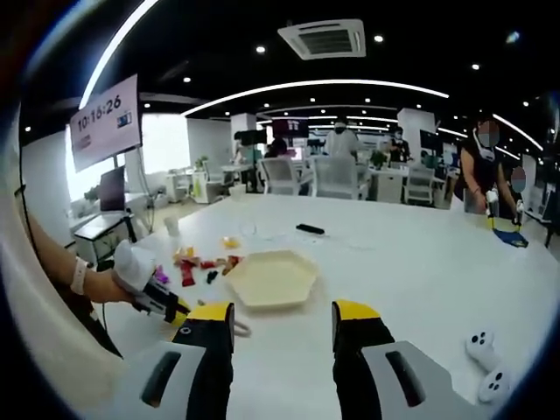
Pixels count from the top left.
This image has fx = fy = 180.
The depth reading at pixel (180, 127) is 4.67 m.
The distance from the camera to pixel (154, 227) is 2.83 m.
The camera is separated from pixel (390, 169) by 2.92 m.
